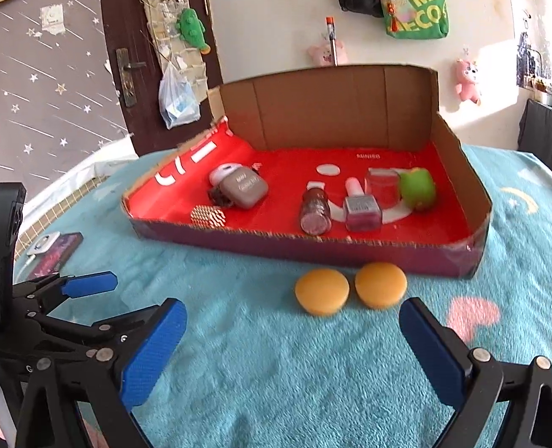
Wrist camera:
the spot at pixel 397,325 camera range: 15.3 cm.
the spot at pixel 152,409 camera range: 12.9 cm.
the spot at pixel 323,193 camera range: 26.0 cm.
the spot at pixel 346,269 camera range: 20.5 cm.
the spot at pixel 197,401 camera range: 13.4 cm.
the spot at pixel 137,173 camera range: 54.3 cm.
